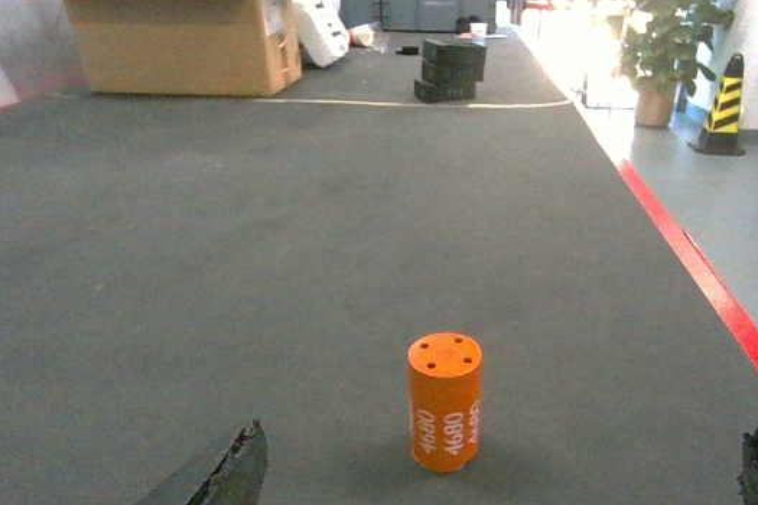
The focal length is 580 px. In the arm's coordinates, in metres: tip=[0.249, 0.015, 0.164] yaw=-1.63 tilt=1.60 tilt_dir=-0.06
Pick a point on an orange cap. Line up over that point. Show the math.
Orange cap: at (445, 404)
Where the gripper would land: below the image
Offset right in the image: about -0.012 m
Offset up in the image: about 0.197 m
Image right, in the arm's axes = (cos(yaw), sin(yaw)) = (cos(-1.63), sin(-1.63)) = (-0.059, -0.998)
Image up, in the arm's axes = (-sin(yaw), cos(yaw)) = (0.998, -0.059)
Move = offset right * image right + offset up * image up = -0.012 * (-0.059, -0.998) + 0.197 * (0.998, -0.059) = (0.197, 0.000) m
Goal = tip + move = (0.249, 0.015) + (0.197, 0.000) = (0.446, 0.015) m
Distance to move = sqrt(0.197^2 + 0.000^2) = 0.197 m
Lined up before moving (within 0.02 m)? 0.197 >= 0.02, so no
